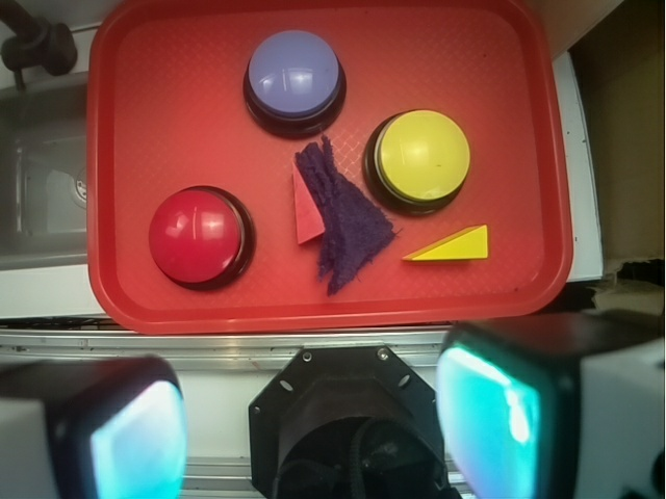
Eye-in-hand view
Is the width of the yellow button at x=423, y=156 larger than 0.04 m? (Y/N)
Y
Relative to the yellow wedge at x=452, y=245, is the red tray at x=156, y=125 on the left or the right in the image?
Left
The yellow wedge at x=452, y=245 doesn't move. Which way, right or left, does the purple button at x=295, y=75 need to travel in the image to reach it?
Right
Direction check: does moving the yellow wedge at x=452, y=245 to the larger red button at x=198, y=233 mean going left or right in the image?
Left
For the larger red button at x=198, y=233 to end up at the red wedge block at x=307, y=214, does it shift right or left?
Right
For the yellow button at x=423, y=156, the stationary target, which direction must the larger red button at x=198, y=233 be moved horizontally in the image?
Right
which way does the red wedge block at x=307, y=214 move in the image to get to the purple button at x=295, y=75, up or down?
Up
